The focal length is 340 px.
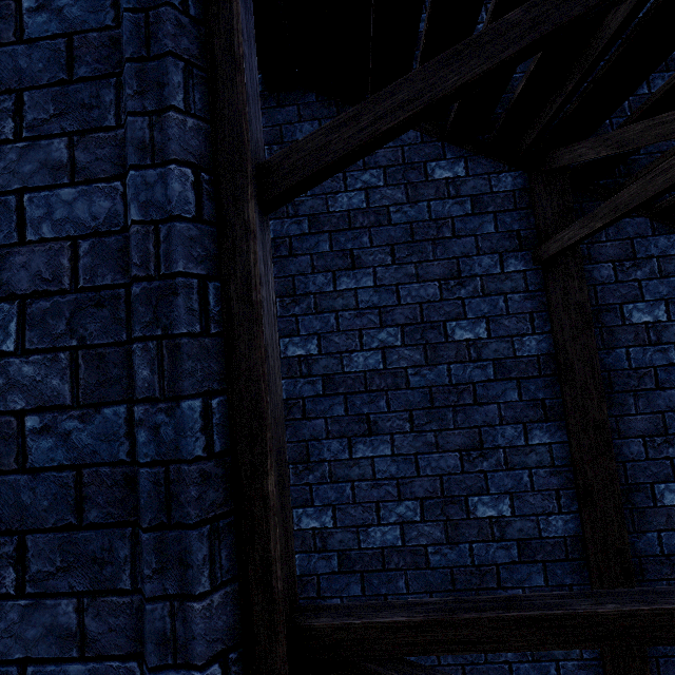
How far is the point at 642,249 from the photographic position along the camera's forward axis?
116 inches

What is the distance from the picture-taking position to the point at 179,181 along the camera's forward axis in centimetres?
108

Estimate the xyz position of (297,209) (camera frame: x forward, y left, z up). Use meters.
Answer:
(3.19, 0.37, 1.21)

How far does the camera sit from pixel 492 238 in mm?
3035

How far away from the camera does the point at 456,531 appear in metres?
2.84

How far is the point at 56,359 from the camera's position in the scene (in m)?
1.10

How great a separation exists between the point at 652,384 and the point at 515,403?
1.13 m

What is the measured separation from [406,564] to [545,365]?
6.79 ft

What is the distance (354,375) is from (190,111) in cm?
227

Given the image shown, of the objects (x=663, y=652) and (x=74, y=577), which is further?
(x=663, y=652)

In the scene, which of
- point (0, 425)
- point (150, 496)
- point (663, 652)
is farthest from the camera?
point (663, 652)

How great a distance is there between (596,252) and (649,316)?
70 cm

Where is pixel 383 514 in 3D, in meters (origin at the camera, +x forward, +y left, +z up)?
(2.90, -0.39, -1.52)

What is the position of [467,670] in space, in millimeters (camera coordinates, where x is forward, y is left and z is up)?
(2746, -1060, -2707)

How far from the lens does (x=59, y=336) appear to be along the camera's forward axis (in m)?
1.11

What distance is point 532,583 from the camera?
277 centimetres

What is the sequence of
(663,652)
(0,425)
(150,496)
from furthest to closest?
(663,652) > (0,425) > (150,496)

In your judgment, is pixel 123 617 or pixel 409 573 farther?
pixel 409 573

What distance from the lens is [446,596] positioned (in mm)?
2805

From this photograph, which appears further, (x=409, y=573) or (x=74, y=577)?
(x=409, y=573)

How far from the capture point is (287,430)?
3.01 meters

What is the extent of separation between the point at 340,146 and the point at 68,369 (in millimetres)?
1189

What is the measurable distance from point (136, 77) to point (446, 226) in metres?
2.57
